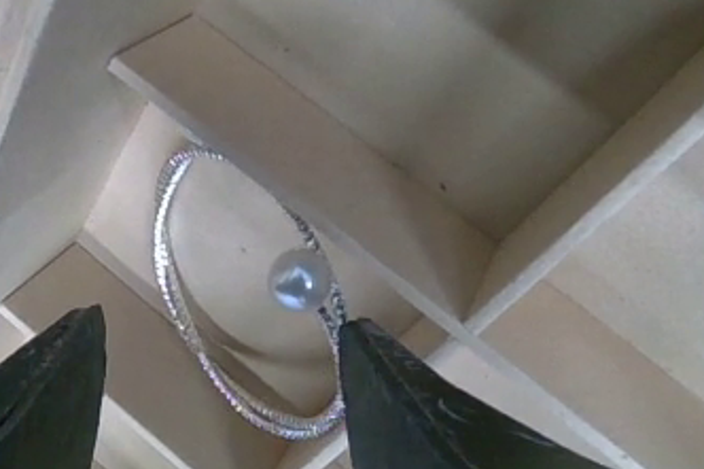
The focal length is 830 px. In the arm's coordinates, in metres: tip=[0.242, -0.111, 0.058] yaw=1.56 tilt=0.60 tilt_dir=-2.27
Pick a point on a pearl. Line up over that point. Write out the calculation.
Pearl: at (300, 274)
Going straight down, the gripper lands at: (311, 224)
Gap right in the picture ≈ -0.001 m
Gap up in the picture ≈ -0.012 m
Picture right, in the arm's axes = (cos(yaw), sin(yaw)) = (cos(1.56), sin(1.56)) = (0.011, 1.000)
Picture up, in the arm's axes = (-sin(yaw), cos(yaw)) = (-1.000, 0.011)
Move = gap right · picture right + gap up · picture up = -0.001 · (0.011, 1.000) + (-0.012) · (-1.000, 0.011) = (0.012, -0.001) m
Goal = tip + move = (0.242, -0.111) + (0.012, -0.001) = (0.254, -0.112) m
Distance to move = √(0.012² + (-0.001)²) = 0.012 m
Lined up before the move (within 0.02 m)? 0.012 < 0.02, so yes
